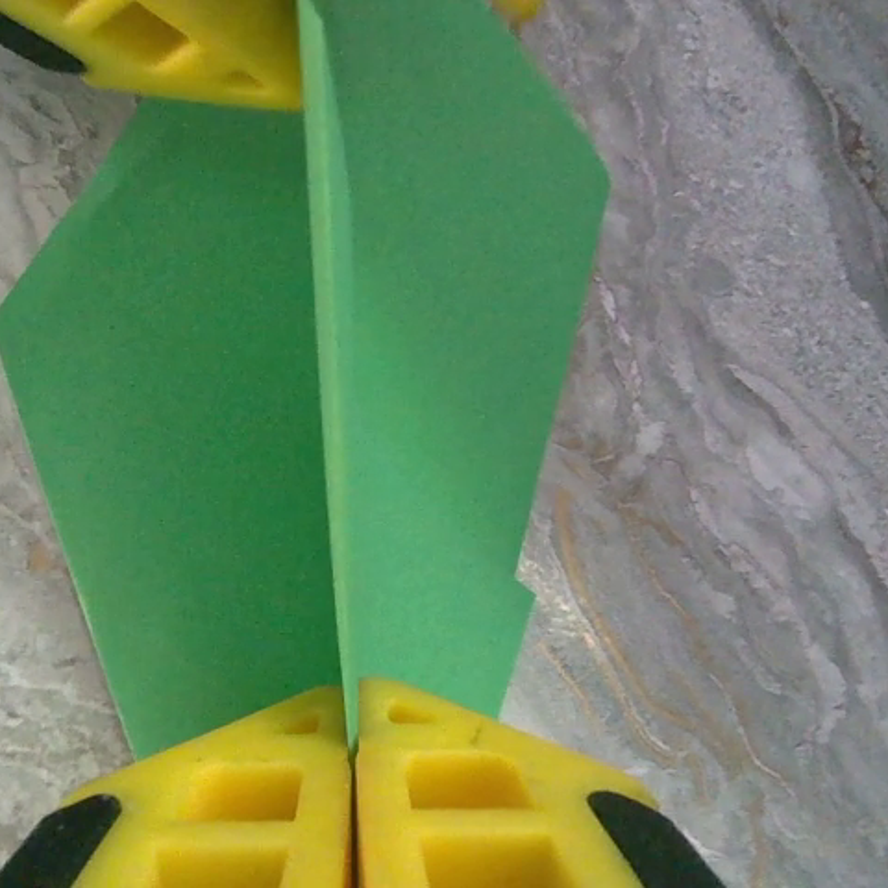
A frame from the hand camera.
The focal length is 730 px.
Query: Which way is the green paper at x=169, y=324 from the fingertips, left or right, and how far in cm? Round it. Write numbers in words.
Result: Three centimetres left
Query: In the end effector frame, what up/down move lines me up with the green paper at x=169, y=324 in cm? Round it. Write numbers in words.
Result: Four centimetres up
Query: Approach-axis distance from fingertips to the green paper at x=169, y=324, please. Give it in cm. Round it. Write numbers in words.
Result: Five centimetres
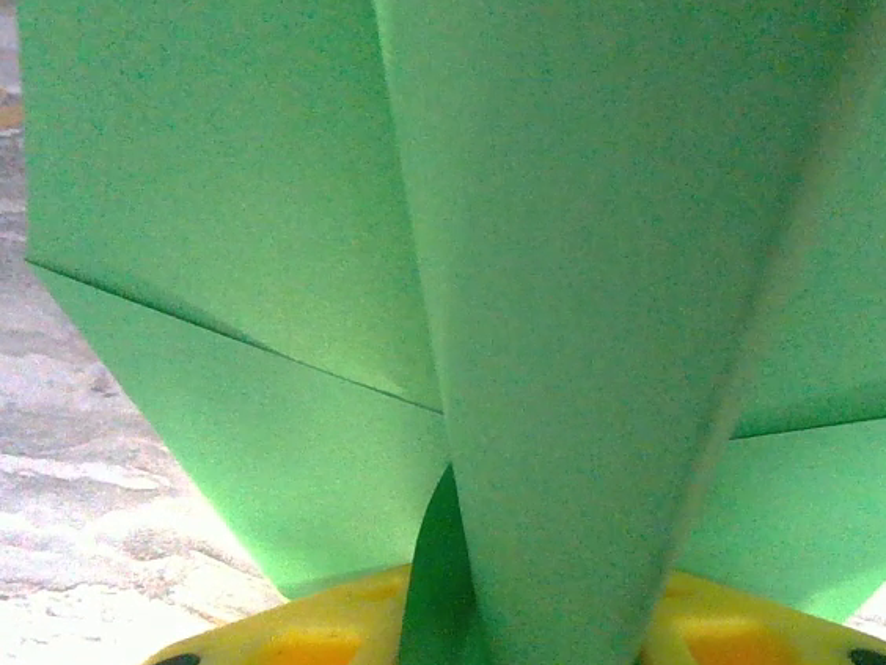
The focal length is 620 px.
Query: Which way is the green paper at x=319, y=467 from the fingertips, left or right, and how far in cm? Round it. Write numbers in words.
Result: Three centimetres left
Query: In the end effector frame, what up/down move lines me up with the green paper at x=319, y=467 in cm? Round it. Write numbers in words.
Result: Two centimetres up
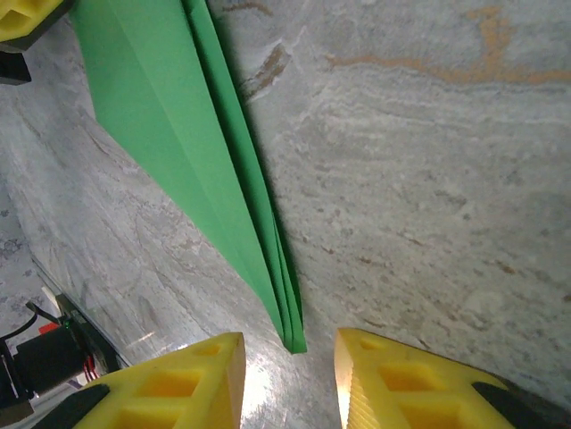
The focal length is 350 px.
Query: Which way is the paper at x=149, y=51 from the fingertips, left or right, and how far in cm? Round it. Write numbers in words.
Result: Five centimetres left
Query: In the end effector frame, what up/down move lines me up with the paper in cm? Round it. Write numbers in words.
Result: Seven centimetres up
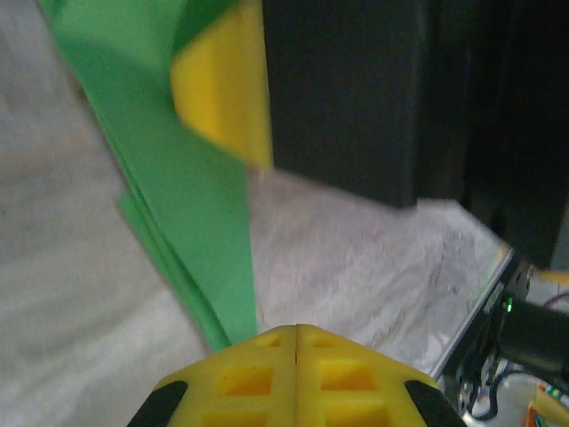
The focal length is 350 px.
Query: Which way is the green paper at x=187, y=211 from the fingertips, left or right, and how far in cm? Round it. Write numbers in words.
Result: Three centimetres left
